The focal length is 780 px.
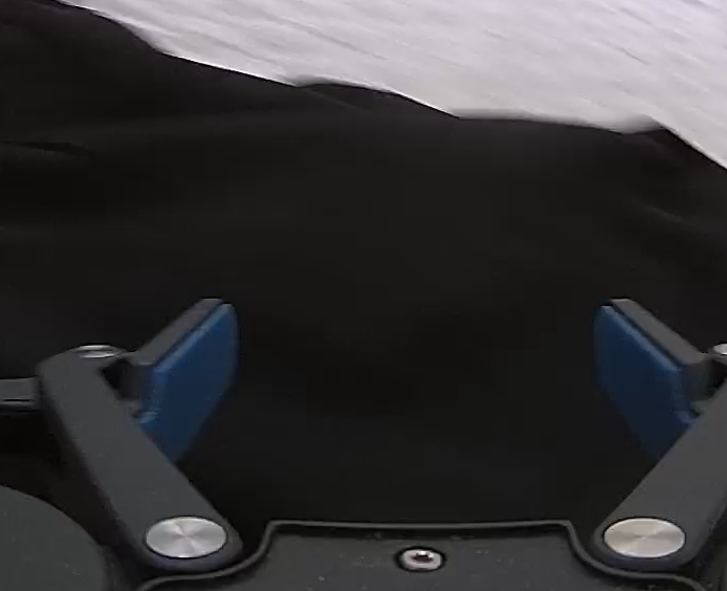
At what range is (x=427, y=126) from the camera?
267 millimetres

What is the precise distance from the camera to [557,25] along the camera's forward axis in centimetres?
48.3

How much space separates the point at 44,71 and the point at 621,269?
0.726 ft

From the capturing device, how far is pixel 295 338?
0.208 metres

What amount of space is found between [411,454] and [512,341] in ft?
0.175

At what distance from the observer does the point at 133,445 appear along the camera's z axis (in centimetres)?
8.2

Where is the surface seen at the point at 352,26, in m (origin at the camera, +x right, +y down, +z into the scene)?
(-0.007, -0.146, 0.409)

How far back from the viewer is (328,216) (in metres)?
0.237

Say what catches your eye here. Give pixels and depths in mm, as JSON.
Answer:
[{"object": "black pants", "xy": [320, 217], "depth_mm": 236}]

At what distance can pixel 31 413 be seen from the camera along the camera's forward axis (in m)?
0.094

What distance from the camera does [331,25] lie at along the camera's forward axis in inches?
16.03

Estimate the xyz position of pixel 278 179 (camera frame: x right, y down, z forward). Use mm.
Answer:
(-26, -35, 239)

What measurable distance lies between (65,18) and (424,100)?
172mm

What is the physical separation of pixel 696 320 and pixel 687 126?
19.0cm

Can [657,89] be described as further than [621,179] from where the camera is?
Yes

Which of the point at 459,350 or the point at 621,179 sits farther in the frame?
the point at 621,179

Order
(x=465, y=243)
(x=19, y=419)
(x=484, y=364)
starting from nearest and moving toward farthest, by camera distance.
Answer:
(x=19, y=419) → (x=484, y=364) → (x=465, y=243)

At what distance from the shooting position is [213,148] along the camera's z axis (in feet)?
0.773
